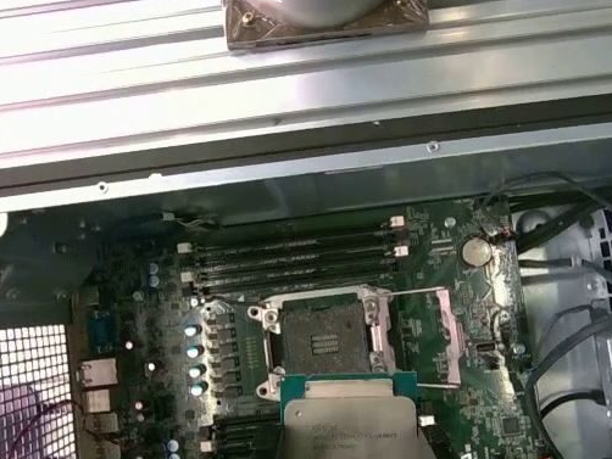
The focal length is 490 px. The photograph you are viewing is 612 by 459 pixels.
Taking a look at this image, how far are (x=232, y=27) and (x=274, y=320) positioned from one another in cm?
23.0

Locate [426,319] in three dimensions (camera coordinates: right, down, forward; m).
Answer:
(0.084, 0.063, 0.335)

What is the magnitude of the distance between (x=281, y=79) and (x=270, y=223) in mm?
121

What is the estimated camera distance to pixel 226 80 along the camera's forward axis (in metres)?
0.392

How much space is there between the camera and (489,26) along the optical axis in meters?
0.386

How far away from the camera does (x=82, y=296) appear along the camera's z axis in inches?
12.78

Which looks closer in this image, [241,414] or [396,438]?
[396,438]

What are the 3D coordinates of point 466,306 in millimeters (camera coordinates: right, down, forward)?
(113, 54, 335)

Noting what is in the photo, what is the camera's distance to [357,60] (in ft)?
1.273

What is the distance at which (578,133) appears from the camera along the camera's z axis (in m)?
0.197

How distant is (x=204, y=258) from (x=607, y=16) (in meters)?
0.364

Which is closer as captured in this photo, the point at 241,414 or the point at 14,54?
the point at 241,414

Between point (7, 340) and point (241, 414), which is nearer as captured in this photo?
point (7, 340)

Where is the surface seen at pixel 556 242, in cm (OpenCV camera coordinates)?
(18.7, 1.0, 35.4)

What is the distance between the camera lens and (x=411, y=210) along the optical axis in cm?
34.6

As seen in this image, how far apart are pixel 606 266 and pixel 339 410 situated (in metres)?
0.274

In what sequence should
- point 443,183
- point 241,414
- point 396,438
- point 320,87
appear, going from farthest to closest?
point 320,87 → point 241,414 → point 443,183 → point 396,438

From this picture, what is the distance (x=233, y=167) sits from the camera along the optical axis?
0.204m

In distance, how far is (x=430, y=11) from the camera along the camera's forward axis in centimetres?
39.1

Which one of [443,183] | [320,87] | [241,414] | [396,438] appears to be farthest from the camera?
[320,87]

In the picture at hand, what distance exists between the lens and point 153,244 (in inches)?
13.85

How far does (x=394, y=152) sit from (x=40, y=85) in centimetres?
32.4

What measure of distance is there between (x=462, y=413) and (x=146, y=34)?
0.377 meters
